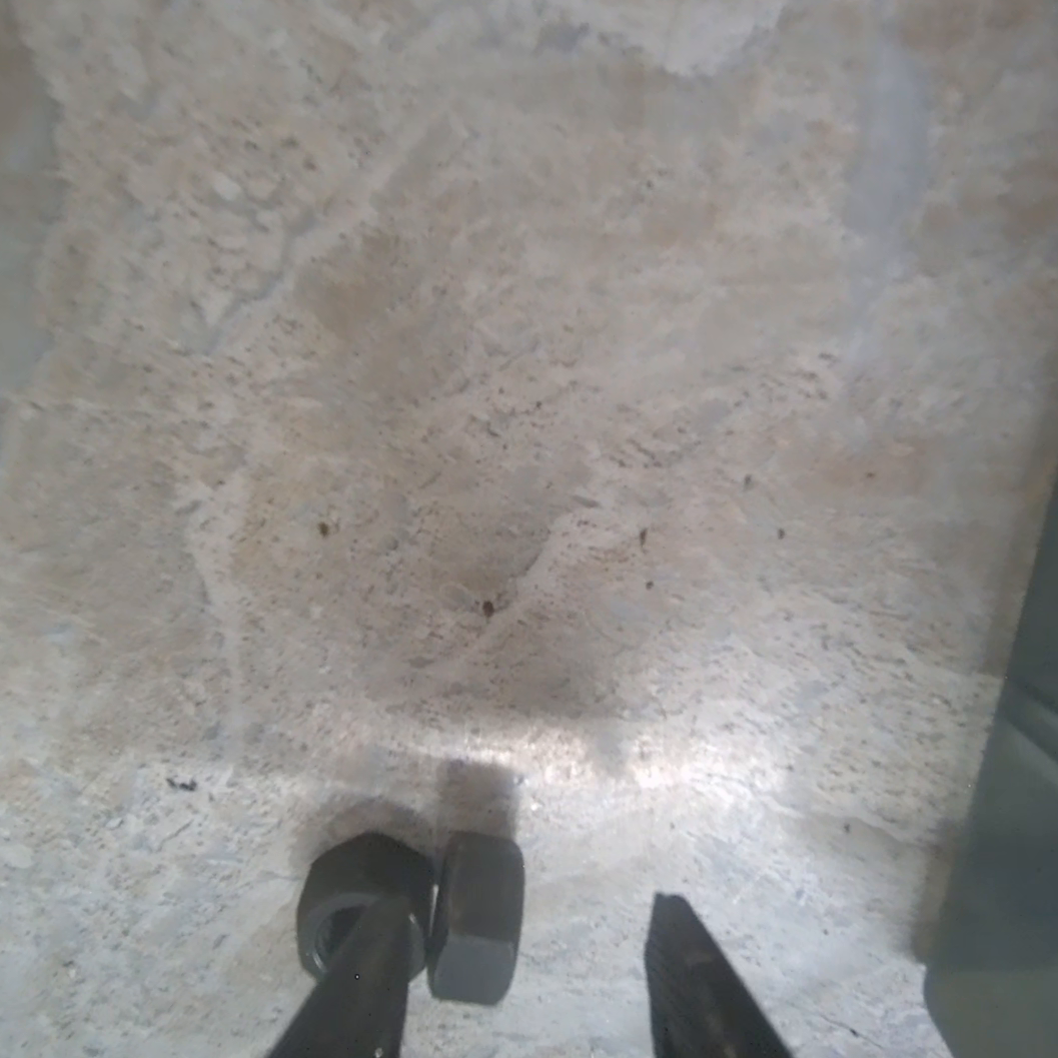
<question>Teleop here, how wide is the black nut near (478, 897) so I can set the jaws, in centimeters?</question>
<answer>1.3cm</answer>
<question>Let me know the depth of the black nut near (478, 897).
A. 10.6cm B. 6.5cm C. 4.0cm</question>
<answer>A</answer>
